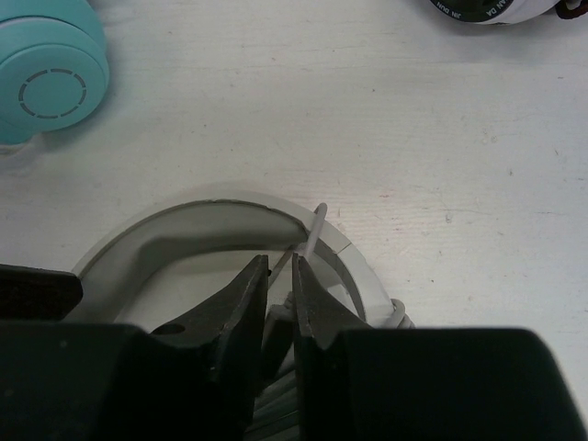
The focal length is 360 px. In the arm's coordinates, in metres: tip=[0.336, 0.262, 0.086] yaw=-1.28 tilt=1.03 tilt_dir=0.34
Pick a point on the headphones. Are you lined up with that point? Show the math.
Headphones: at (53, 64)
Spot straight below the gripper: (292, 269)
Gap right in the image ≈ -0.117 m
Gap up in the image ≈ 0.099 m
Image right, in the arm's axes = (cos(yaw), sin(yaw)) = (cos(-1.28), sin(-1.28)) = (0.287, -0.958)
Image up, in the arm's axes = (-sin(yaw), cos(yaw)) = (0.958, 0.287)
Move = gap right × image right + gap up × image up = -0.117 × (0.287, -0.958) + 0.099 × (0.958, 0.287) = (0.061, 0.140) m
Goal = tip + move = (0.336, 0.262) + (0.061, 0.140) = (0.397, 0.402) m
Length of the move = √(0.061² + 0.140²) = 0.153 m
Lined up (within 0.02 m)? 0.153 ≥ 0.02, so no
